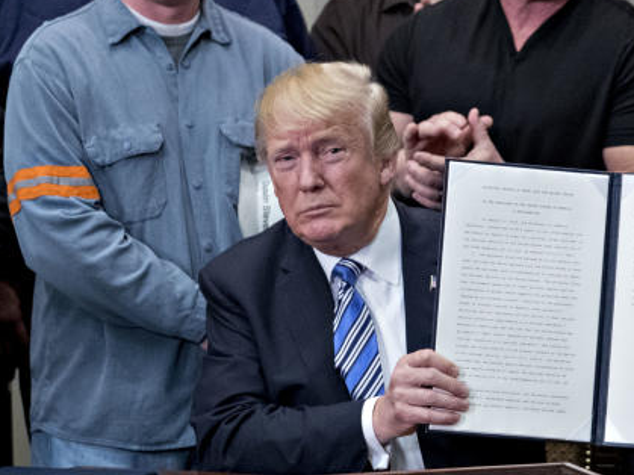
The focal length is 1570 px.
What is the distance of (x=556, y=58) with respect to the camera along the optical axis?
3.06 m

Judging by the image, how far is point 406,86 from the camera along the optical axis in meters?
3.22

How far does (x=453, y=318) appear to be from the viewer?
227cm

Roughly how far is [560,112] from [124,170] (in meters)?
0.84

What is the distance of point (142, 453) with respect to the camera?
2.99 meters

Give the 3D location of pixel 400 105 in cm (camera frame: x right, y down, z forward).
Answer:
(17, -27, 322)

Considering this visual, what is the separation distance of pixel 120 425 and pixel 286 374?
66cm

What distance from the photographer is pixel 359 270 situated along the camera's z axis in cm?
247

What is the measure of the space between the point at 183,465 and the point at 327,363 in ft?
2.41

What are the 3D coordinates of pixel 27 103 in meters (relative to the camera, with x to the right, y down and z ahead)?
(-0.54, -0.25, 2.98)

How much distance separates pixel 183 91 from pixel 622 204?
106 centimetres

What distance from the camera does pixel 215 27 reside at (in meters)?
3.12

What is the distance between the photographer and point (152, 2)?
121 inches

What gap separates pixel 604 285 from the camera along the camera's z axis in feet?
7.53

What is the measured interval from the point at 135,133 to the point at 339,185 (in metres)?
0.65

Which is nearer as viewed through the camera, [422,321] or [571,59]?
[422,321]

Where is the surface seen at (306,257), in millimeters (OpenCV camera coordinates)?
(-16, 33, 2496)

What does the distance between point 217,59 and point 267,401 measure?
0.92m

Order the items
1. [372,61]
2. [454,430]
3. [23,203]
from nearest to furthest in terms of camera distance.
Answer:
[454,430]
[23,203]
[372,61]

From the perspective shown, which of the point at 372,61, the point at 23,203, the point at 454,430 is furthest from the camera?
the point at 372,61

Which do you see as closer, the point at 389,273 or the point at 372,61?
the point at 389,273

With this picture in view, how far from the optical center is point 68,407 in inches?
118
